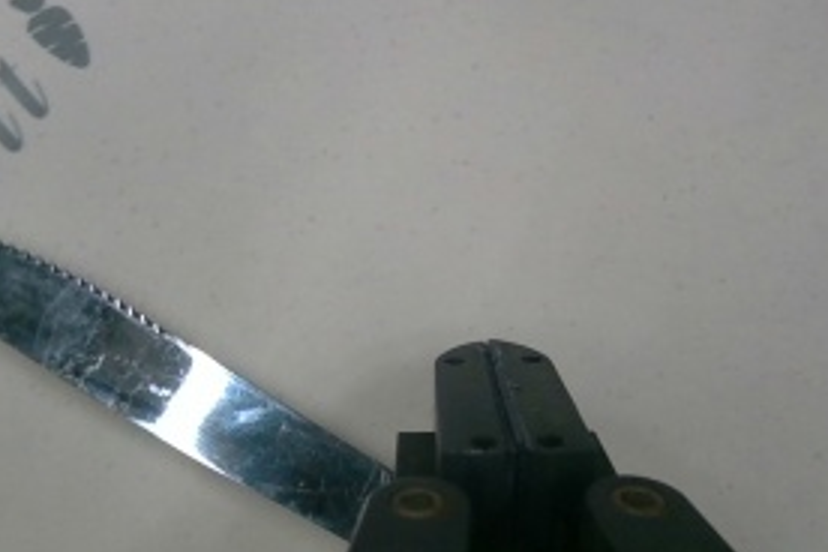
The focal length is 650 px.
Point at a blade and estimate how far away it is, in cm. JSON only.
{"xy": [61, 319], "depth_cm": 10.8}
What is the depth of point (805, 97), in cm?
13.5
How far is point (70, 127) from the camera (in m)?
0.116
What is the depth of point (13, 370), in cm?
10.6
